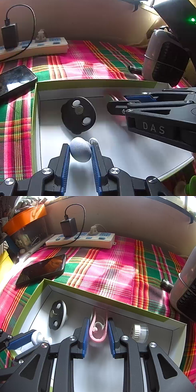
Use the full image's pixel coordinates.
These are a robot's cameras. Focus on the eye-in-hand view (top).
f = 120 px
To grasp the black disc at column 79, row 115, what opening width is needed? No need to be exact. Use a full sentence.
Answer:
The physical width of the black disc at column 79, row 115 comes out to 4 cm.
